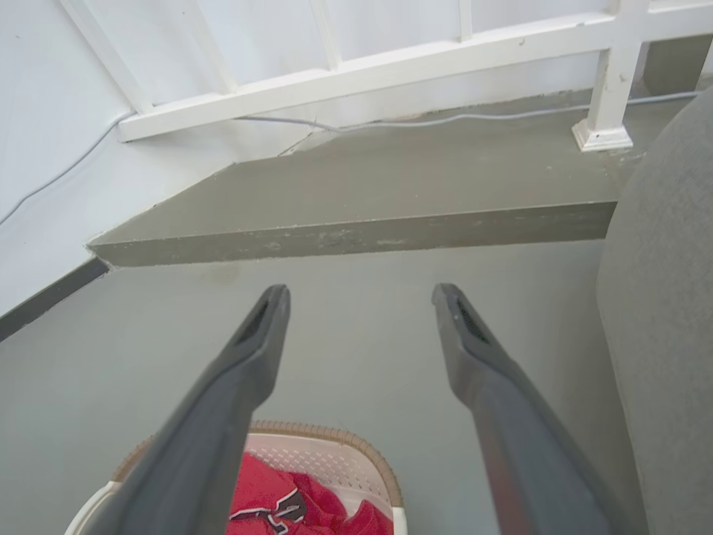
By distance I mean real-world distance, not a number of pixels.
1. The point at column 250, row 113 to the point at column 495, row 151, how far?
~42.8 cm
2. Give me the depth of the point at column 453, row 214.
~55.1 cm
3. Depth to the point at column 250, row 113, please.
~62.2 cm
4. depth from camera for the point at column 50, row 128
~63.7 cm
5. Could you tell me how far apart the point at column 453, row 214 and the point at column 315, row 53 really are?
~48.6 cm
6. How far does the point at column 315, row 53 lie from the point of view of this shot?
~76.0 cm
